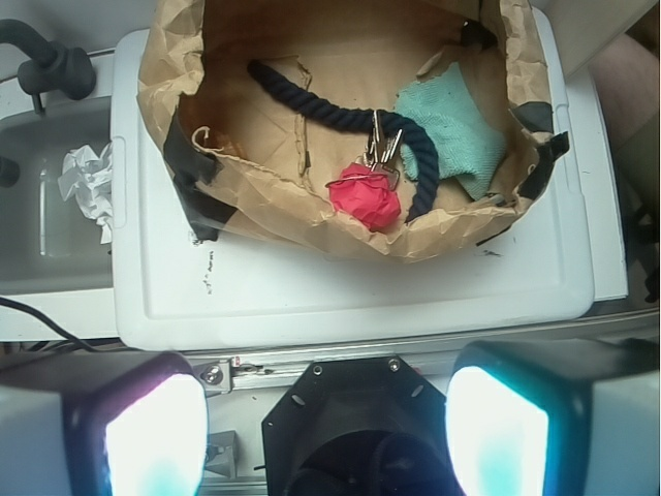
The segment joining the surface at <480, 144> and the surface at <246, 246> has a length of 0.203 meters.
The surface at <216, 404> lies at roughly 0.277 meters from the camera.
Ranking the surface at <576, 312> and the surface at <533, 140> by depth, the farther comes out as the surface at <576, 312>.
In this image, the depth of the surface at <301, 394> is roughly 0.264 meters.
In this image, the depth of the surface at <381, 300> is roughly 0.280 meters.
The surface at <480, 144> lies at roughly 0.255 meters from the camera.
